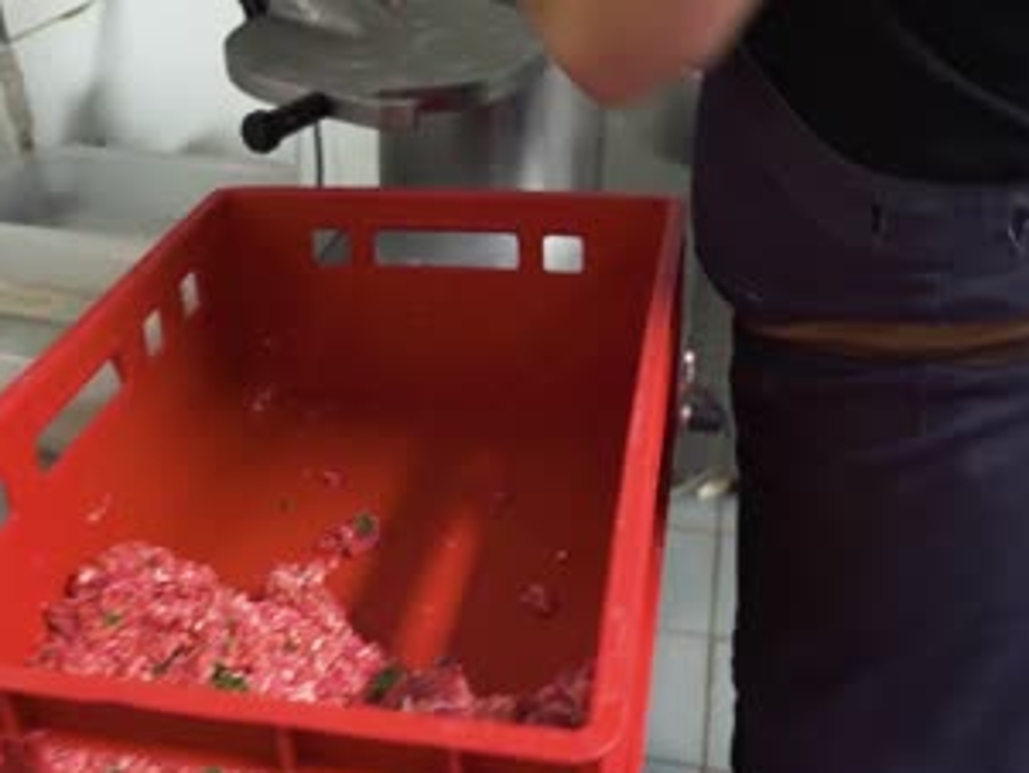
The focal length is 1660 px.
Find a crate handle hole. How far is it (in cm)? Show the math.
Pixel: (449, 251)
Edge pixels: (377, 247), (517, 251)
Apparent size = √((517 - 377)² + (251 - 247)²) = 140 px
Physical size ≈ 11.2 cm
Depth = focal length · physical size / apparent size = 1660 · 11.2 / 140 = 132.8 cm
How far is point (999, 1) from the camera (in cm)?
89.4
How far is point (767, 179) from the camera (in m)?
0.994
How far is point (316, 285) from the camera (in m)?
1.269
